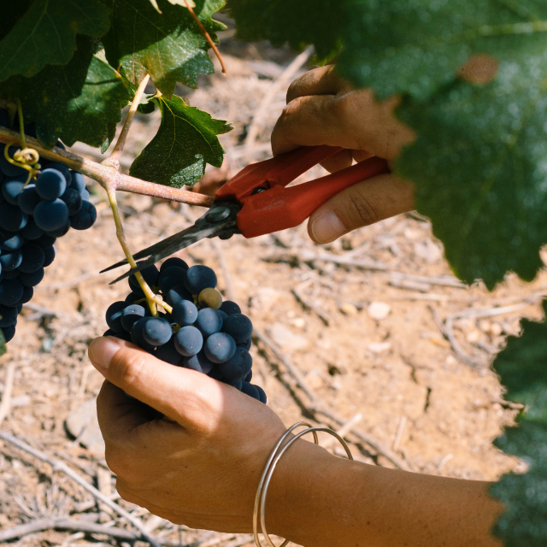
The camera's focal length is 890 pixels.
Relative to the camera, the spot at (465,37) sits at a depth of 34.4 cm.
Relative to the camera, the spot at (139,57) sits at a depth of 49.5 cm.
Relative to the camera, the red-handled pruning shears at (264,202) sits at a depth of 54.3 cm.
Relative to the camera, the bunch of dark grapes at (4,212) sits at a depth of 49.2 cm.
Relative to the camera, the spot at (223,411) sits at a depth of 51.6 cm.
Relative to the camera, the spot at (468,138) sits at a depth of 34.7 cm.
